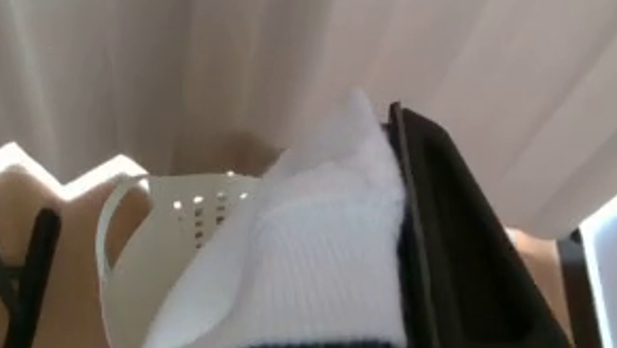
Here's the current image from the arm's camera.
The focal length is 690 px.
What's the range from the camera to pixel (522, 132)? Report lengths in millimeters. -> 1113 millimeters.
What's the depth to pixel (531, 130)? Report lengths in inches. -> Maybe 43.4 inches.
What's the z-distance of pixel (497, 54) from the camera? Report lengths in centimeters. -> Estimated at 95.3 centimeters.
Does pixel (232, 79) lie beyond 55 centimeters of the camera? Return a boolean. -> true
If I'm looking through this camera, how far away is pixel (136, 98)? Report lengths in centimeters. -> Close to 114.3 centimeters.
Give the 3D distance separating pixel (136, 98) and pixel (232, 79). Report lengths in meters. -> Somewhere around 0.191 meters.
